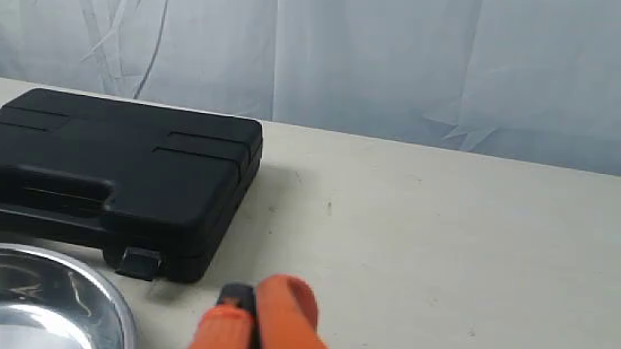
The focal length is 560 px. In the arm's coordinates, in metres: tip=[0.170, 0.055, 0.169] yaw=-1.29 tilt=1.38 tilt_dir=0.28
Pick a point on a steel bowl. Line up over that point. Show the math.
Steel bowl: pixel (17, 339)
Spot straight below the gripper: below the image
Error right in the image ≈ -0.153 m
Error up in the image ≈ 0.177 m
Image right, in the arm's axes = (cos(yaw), sin(yaw)) = (cos(-1.29), sin(-1.29)) = (0.277, -0.961)
Image up, in the arm's axes = (-sin(yaw), cos(yaw)) = (0.961, 0.277)
Move = error right · image right + error up · image up = -0.153 · (0.277, -0.961) + 0.177 · (0.961, 0.277) = (0.128, 0.196) m
Target = tip + move = (0.170, 0.055) + (0.128, 0.196) = (0.298, 0.251) m
Distance to move = √(0.128² + 0.196²) = 0.234 m
Already lined up (within 0.02 m)? 0.234 ≥ 0.02, so no
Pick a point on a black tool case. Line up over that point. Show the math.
Black tool case: pixel (142, 183)
Spot straight below the gripper: below the image
Error right in the image ≈ -0.086 m
Error up in the image ≈ 0.297 m
Image right, in the arm's axes = (cos(yaw), sin(yaw)) = (cos(-1.29), sin(-1.29)) = (0.277, -0.961)
Image up, in the arm's axes = (-sin(yaw), cos(yaw)) = (0.961, 0.277)
Move = error right · image right + error up · image up = -0.086 · (0.277, -0.961) + 0.297 · (0.961, 0.277) = (0.262, 0.165) m
Target = tip + move = (0.170, 0.055) + (0.262, 0.165) = (0.432, 0.220) m
Distance to move = √(0.262² + 0.165²) = 0.310 m
Already lined up (within 0.02 m)? 0.310 ≥ 0.02, so no
